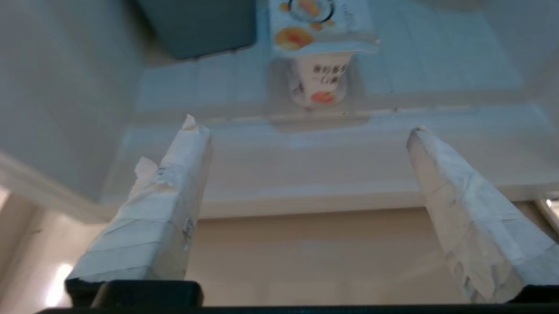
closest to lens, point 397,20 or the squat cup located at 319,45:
squat cup located at 319,45
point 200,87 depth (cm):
25
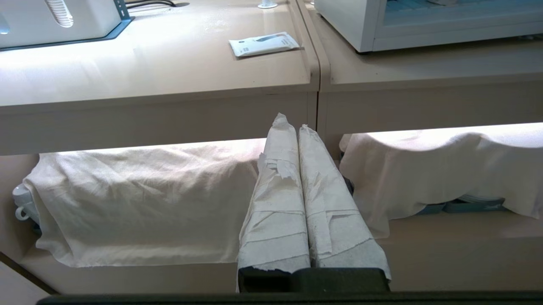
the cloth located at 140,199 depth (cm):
74
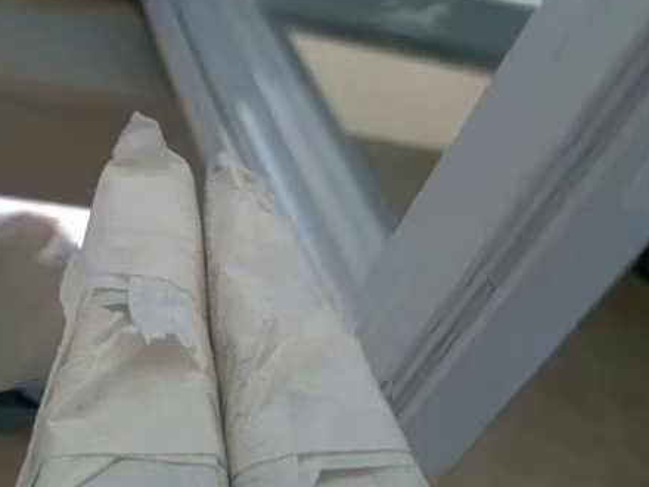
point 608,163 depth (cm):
29
